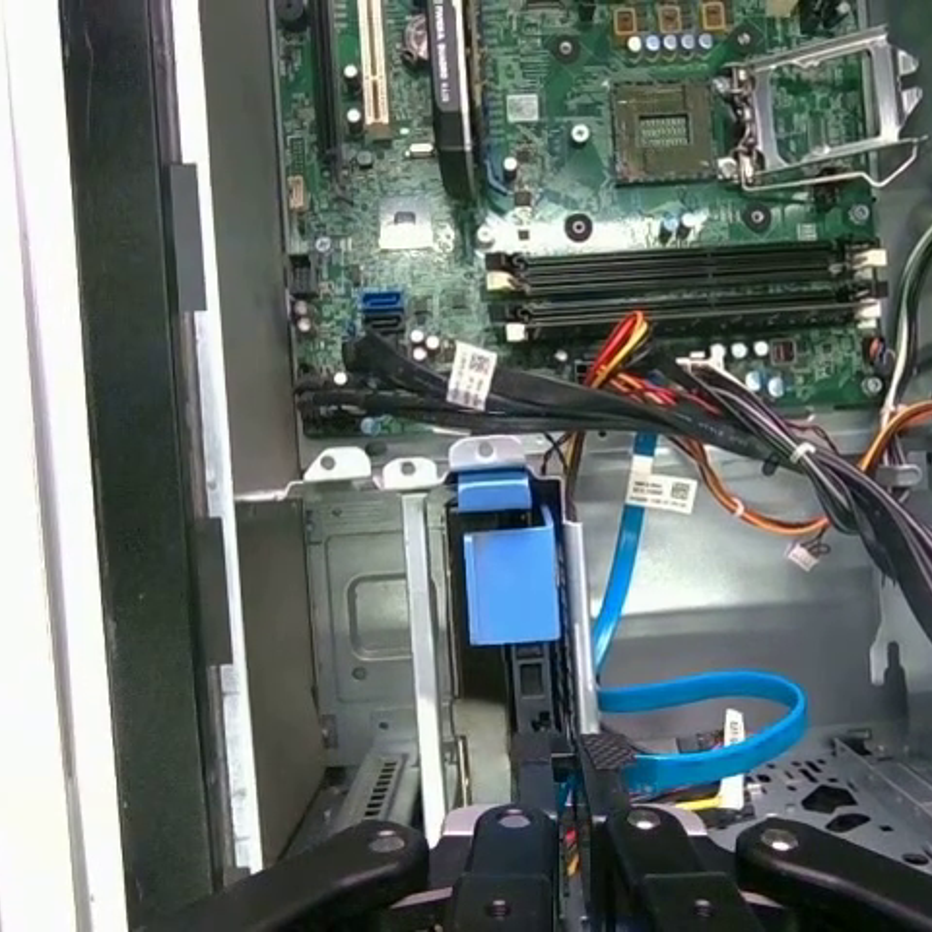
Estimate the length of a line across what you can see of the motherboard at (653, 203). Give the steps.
Physical span: about 24.3 cm
Edges: (286, 203), (872, 203)
Apparent span = 872 - 286 = 586 px
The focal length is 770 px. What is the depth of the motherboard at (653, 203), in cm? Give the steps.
Distance = focal length * physical span / apparent span = 770 * 24.3 / 586 = 31.9 cm
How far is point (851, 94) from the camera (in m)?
0.318
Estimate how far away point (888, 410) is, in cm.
30.7
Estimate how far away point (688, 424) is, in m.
0.260
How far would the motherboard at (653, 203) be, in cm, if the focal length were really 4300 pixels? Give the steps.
Distance = focal length * physical span / apparent span = 4300 * 24.3 / 586 = 178.3 cm
